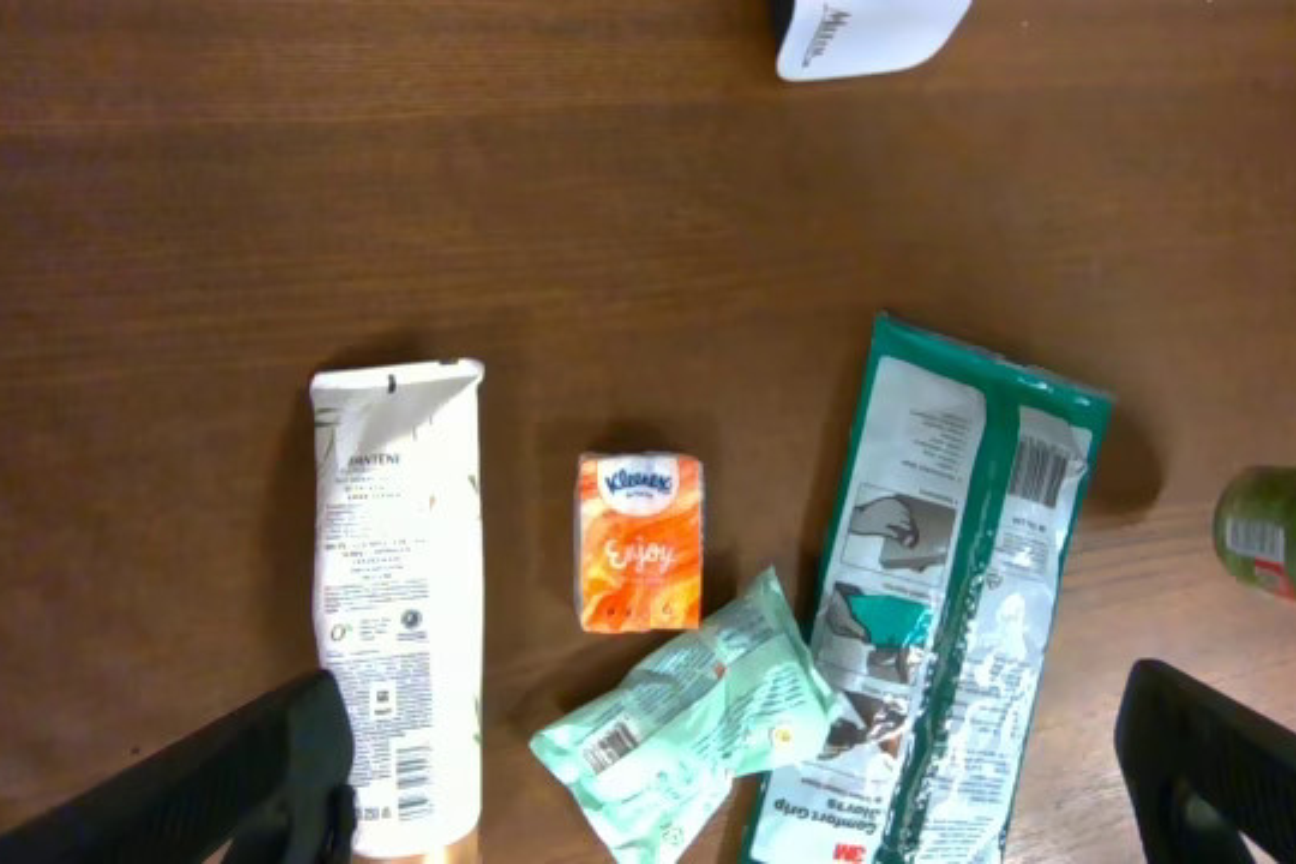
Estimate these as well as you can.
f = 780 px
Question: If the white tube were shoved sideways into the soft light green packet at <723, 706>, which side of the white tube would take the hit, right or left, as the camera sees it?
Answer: Right.

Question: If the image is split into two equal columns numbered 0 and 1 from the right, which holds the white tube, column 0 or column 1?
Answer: Column 1.

